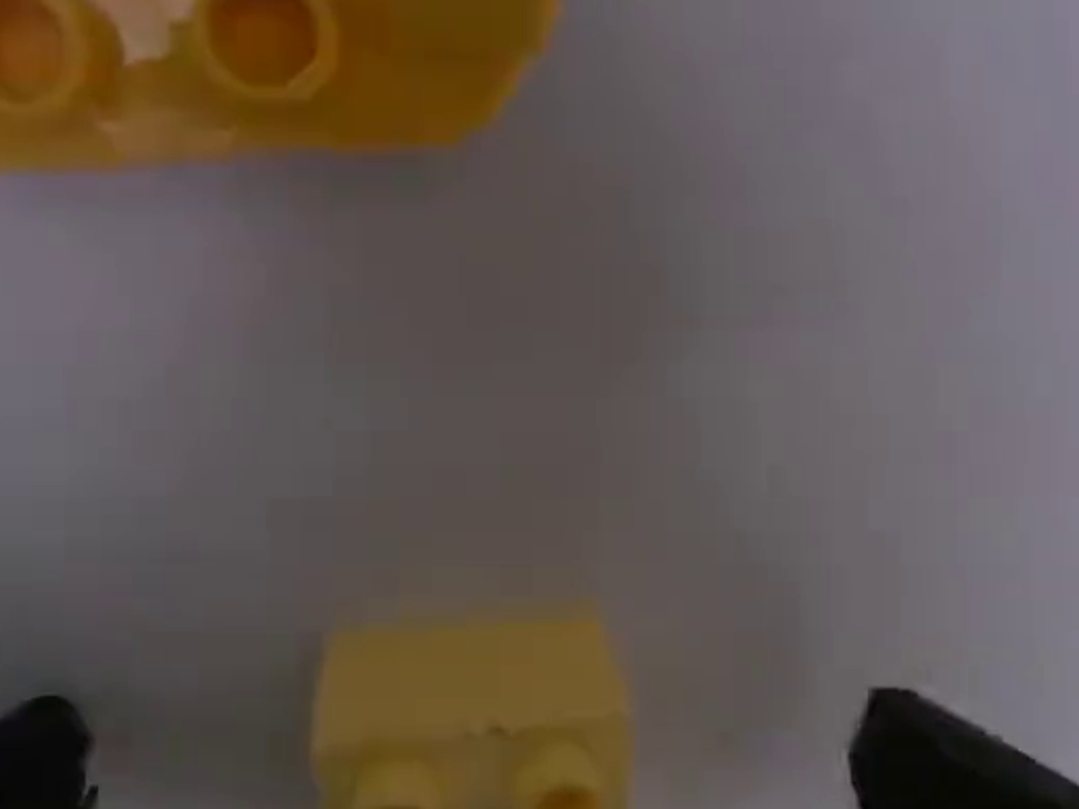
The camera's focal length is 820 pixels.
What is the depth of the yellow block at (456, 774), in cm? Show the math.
Real size ≈ 3.0 cm
Edge pixels: (316, 774), (626, 774)
Size in the image = 626 - 316 = 310 px
Depth = focal length × real size / size in the image = 820 × 3.0 / 310 = 7.9 cm
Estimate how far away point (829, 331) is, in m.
0.086
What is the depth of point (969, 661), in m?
0.104
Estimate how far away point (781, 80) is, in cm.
7.7
